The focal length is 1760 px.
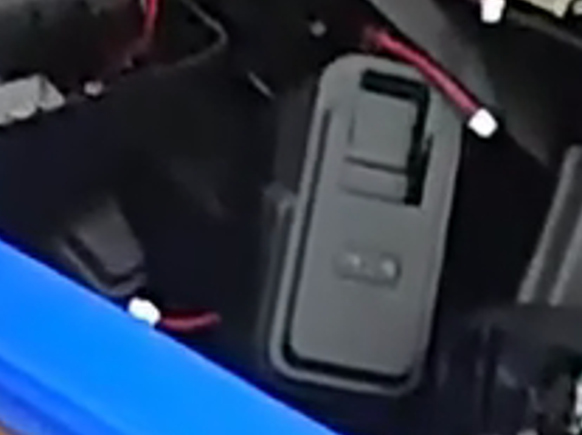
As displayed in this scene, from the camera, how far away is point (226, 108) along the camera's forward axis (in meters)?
0.37

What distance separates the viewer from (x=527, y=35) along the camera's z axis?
1.129 ft

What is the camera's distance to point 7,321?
318 millimetres

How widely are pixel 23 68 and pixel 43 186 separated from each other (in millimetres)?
25

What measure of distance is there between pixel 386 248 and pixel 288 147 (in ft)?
0.09

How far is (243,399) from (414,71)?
75mm

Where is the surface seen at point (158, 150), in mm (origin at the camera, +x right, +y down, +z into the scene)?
(-27, -14, 368)

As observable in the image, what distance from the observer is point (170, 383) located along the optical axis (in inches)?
12.14

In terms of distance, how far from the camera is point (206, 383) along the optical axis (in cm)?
30.7

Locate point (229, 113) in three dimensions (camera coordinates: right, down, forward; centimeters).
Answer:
(-1.3, -2.2, 36.9)

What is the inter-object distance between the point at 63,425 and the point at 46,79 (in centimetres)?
8.1

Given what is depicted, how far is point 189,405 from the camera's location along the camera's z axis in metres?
0.31

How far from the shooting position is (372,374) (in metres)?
0.33

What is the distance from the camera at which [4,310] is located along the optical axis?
0.32 metres

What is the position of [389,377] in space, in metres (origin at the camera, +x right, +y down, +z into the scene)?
(0.018, 0.030, 0.326)

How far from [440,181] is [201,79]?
0.06 meters

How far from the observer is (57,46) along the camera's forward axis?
0.38 meters

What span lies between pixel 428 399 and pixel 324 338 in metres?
0.02
